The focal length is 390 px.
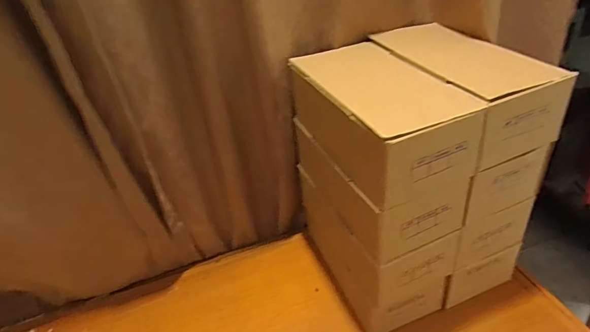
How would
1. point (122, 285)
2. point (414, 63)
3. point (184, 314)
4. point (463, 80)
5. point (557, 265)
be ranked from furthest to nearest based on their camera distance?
point (557, 265), point (122, 285), point (184, 314), point (414, 63), point (463, 80)

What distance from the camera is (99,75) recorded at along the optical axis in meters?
0.486

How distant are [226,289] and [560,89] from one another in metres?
0.619

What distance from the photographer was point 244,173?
72.6 centimetres

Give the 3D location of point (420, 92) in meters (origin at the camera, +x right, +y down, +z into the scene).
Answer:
(0.157, -0.092, 0.488)

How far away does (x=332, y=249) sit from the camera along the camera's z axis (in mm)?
704

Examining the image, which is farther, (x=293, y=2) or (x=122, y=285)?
(x=122, y=285)

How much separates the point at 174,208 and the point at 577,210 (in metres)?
1.565

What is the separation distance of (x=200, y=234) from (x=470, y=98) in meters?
0.558

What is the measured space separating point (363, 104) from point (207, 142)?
30.2cm

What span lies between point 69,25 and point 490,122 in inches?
19.59

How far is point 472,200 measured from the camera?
0.529m

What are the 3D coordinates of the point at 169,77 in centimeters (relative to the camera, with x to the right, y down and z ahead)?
(-19.0, -13.3, 58.7)

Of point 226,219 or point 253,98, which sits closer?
point 253,98

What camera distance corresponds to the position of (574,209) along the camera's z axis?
153.4cm

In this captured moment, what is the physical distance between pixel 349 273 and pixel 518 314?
282 millimetres

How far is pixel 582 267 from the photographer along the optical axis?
156.2 cm

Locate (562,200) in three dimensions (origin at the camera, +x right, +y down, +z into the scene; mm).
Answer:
(1066, 136, 1549)

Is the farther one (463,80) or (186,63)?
(186,63)

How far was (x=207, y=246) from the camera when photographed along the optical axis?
80.4 centimetres

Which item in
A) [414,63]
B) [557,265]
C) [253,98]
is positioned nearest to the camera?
[414,63]

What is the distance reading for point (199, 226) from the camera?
2.519ft

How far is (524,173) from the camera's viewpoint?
54.4 centimetres
